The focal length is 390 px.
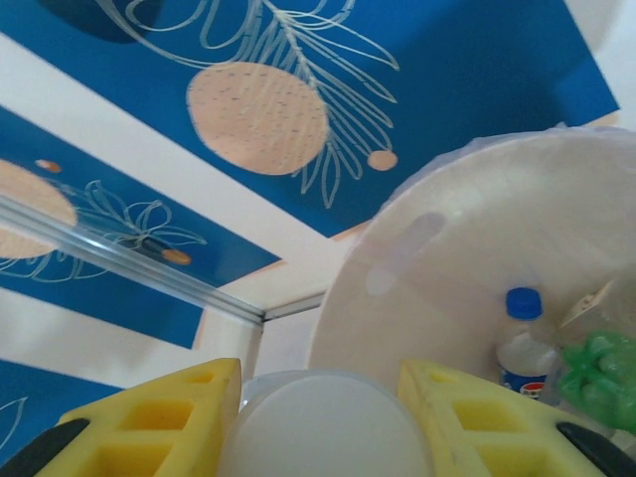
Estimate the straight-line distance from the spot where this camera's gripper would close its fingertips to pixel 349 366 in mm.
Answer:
227

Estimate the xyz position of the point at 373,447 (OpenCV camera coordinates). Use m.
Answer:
(0.010, 0.038, 0.070)

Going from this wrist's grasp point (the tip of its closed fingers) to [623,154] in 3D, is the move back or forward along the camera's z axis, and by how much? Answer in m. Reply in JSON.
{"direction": "forward", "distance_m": 0.100}

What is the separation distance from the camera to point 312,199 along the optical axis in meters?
0.570

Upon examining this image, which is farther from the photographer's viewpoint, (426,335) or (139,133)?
(139,133)

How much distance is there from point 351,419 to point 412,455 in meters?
0.012

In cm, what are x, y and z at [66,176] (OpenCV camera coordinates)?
(-39.4, -9.8, 61.0)

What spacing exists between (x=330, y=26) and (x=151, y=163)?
0.331 m

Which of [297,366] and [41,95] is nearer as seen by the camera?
[41,95]

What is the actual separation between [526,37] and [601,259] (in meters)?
0.197

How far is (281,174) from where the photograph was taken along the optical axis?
0.534 meters

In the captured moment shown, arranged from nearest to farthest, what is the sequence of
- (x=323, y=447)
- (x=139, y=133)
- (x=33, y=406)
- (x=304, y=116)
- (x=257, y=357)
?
(x=323, y=447) → (x=304, y=116) → (x=139, y=133) → (x=33, y=406) → (x=257, y=357)

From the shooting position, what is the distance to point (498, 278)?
0.361 m

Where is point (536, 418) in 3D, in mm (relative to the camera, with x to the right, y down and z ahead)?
(37, 30, 64)

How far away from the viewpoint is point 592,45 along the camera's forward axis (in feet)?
1.084

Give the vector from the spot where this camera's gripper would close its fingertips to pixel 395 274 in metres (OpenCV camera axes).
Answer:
(0.066, -0.003, 0.238)

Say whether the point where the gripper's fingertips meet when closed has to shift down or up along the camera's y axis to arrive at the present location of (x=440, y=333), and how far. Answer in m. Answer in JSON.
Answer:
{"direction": "down", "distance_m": 0.056}

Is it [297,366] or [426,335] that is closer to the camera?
[426,335]

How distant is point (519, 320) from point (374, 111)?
256 millimetres

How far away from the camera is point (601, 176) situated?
0.733 feet

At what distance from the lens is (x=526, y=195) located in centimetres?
27.5

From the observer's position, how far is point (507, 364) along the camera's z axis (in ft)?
1.227

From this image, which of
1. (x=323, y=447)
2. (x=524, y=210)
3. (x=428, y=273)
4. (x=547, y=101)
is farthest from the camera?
(x=547, y=101)

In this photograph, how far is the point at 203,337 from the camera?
34.99 inches

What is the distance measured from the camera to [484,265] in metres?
0.348

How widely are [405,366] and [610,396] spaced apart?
23.2 centimetres

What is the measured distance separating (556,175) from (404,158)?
0.786ft
